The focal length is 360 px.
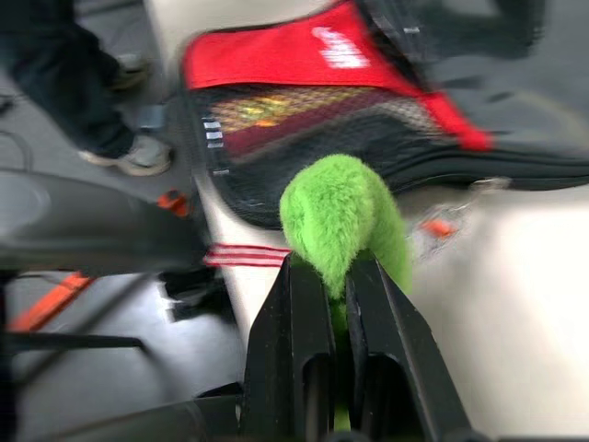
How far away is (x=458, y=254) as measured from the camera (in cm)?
15.9

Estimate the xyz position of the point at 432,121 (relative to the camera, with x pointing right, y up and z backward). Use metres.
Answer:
(0.067, 0.047, -0.170)

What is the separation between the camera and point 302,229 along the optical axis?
0.278ft

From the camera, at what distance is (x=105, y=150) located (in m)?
1.021

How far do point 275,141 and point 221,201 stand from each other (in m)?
0.036

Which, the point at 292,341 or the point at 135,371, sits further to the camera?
the point at 135,371

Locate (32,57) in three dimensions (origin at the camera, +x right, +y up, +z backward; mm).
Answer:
(-600, 380, -835)

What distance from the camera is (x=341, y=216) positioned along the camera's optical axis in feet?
0.267

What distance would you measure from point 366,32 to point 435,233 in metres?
0.114

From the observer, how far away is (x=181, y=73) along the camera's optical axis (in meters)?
0.185

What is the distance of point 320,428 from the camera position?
2.47 inches

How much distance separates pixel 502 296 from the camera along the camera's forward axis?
0.153 metres

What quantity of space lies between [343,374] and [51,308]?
1157 mm

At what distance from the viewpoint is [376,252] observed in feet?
0.312

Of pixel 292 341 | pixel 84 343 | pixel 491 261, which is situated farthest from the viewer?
pixel 84 343

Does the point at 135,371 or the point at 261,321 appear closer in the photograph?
the point at 261,321

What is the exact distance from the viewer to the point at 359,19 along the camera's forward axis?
198 millimetres

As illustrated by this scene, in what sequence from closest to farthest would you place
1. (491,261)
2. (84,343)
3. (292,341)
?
1. (292,341)
2. (491,261)
3. (84,343)

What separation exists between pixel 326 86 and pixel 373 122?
3.1 centimetres

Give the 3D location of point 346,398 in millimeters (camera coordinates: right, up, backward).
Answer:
(11, -35, -71)

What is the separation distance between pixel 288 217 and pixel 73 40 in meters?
1.036

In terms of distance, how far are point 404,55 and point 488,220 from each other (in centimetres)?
9.4
